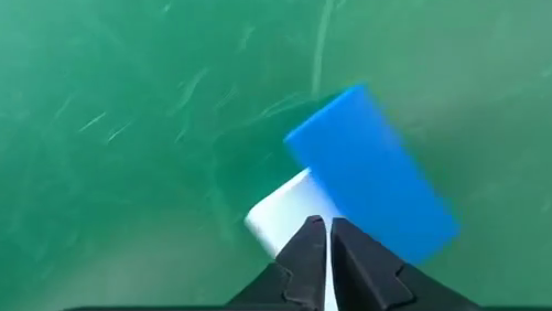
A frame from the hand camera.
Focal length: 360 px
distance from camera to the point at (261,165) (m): 0.14
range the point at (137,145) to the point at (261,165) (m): 0.05
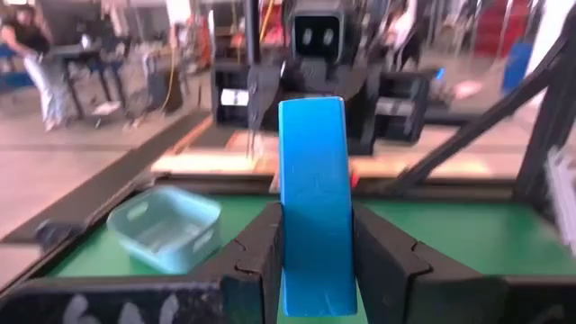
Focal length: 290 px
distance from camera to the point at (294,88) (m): 0.26
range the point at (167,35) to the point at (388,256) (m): 5.58
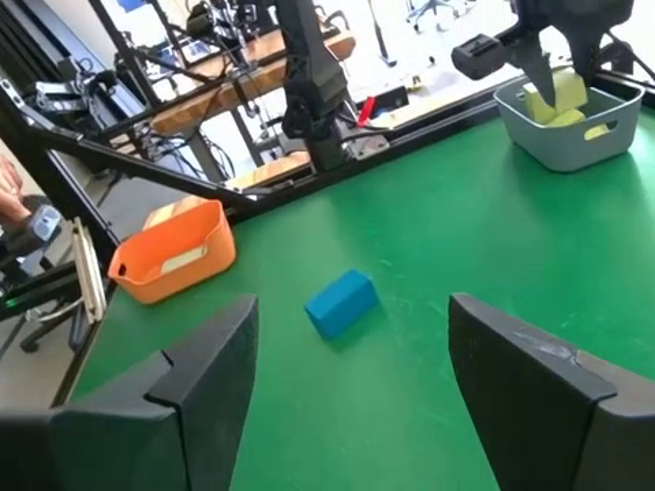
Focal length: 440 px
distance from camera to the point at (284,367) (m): 0.39
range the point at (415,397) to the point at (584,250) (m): 0.19
